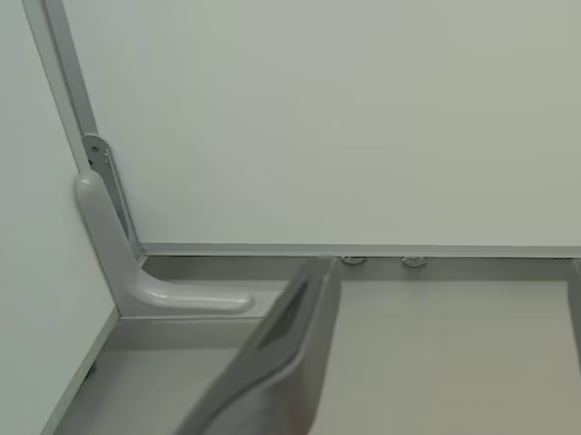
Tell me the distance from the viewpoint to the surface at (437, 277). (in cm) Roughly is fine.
86
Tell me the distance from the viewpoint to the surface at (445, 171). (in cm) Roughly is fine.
73
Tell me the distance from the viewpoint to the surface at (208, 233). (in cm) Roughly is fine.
84
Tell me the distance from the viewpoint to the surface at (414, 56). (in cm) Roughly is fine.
66
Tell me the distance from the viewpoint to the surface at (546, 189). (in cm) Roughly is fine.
72
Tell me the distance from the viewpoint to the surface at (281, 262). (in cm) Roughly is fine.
88
